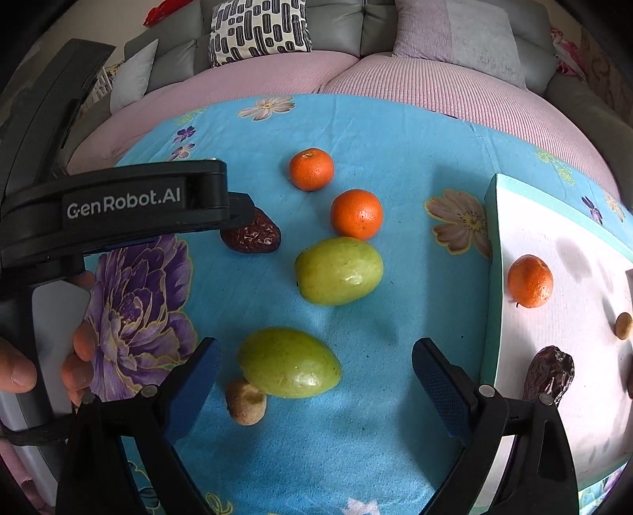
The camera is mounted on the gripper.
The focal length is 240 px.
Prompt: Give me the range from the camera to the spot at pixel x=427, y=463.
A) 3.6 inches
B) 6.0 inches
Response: A

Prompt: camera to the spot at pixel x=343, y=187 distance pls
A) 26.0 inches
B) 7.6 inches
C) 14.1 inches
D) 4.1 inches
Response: B

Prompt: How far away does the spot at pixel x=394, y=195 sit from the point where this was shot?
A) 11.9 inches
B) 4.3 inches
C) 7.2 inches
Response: C

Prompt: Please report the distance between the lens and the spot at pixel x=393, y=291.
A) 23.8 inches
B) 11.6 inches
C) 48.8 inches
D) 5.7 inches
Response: D

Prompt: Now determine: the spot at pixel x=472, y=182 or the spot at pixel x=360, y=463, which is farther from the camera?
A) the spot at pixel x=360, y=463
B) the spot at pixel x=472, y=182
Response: B

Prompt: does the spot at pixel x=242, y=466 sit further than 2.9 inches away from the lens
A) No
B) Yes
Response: B

